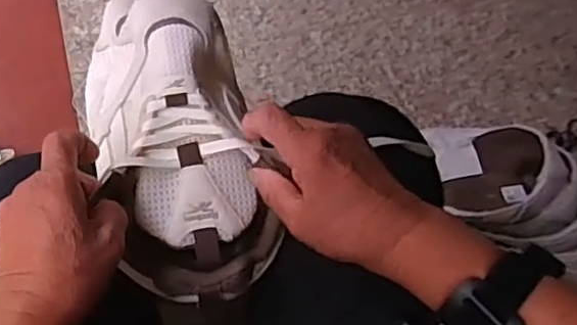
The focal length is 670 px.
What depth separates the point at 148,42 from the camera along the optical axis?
1.541ft

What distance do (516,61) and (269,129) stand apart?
72.6cm

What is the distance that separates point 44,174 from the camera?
378 mm

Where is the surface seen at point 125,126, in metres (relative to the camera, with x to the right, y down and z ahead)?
(-0.118, -0.026, 0.469)

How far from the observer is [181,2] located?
469 millimetres

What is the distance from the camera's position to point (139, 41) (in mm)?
479

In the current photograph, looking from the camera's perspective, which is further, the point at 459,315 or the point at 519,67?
the point at 519,67

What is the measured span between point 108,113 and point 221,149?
0.315 ft

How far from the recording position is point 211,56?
480 millimetres

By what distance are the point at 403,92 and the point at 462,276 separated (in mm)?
647

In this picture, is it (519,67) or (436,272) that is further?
(519,67)

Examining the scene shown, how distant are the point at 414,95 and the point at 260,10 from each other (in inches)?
10.10

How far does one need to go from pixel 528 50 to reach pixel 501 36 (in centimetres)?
4.1

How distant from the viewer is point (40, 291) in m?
0.356

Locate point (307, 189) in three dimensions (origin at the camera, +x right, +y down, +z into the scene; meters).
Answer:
(0.009, 0.015, 0.414)

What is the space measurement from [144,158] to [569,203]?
59.6 centimetres

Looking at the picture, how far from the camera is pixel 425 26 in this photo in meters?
1.055

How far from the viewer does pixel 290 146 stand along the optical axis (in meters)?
0.415

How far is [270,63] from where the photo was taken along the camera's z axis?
992 mm

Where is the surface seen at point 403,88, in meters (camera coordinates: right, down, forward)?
(0.161, -0.111, 1.019)
